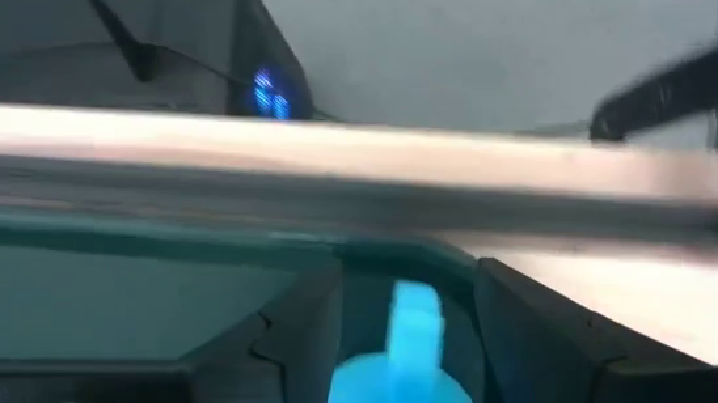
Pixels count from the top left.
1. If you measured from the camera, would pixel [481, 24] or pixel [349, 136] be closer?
Pixel [349, 136]
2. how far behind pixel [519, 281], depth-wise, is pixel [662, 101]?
0.143 m
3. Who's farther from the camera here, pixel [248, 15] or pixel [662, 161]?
Pixel [248, 15]
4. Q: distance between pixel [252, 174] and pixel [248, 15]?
0.547 m
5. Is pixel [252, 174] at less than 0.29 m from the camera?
Yep
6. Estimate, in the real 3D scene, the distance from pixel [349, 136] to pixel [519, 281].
0.145 m
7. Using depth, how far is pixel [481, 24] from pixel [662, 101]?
1.013 m
